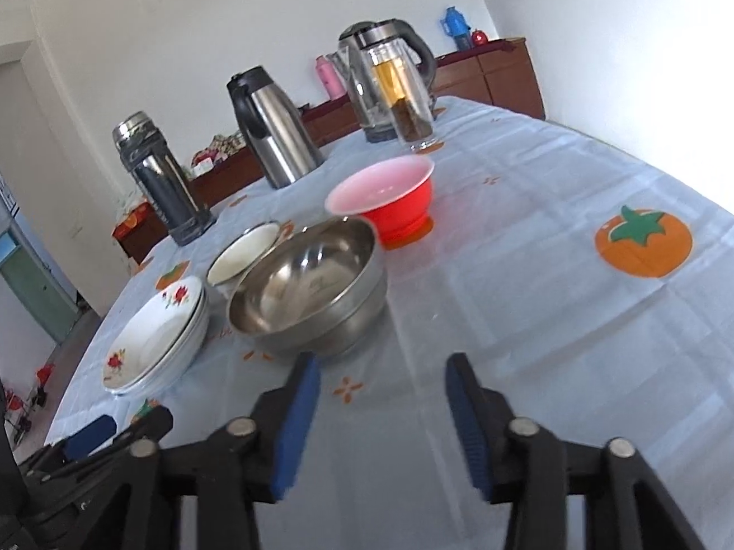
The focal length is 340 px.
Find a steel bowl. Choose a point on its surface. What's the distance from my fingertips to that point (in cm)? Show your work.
Where the fingertips would meet: pixel (381, 370), depth ~ 12.9 cm
Steel bowl: pixel (308, 285), depth ~ 27.1 cm
Ahead = object depth - fingertip depth = 27.1 - 12.9 = 14.2 cm
Right of the fingertips ~ -5.8 cm
Down from the fingertips ~ -2.9 cm
Straight-line distance = sqrt(ahead**2 + right**2 + down**2) = sqrt(14.2**2 + (-5.8)**2 + (-2.9)**2) = 15.6 cm
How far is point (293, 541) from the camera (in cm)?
14.3
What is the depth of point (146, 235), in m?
2.384
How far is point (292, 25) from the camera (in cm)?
203.7
